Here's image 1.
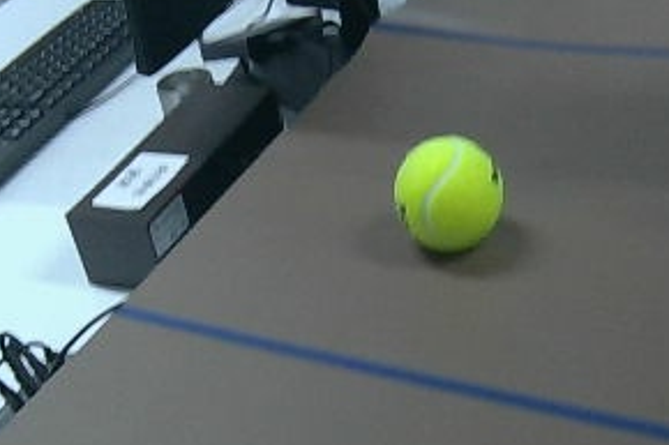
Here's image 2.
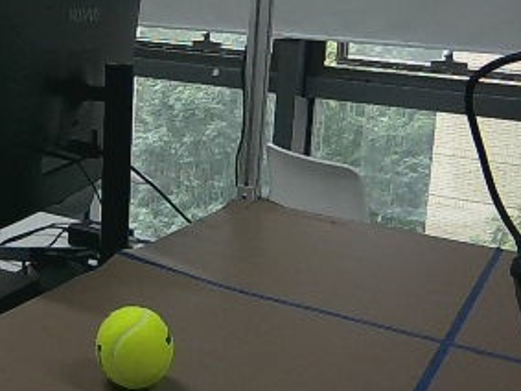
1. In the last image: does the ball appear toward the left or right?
left
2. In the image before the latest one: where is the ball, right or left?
right
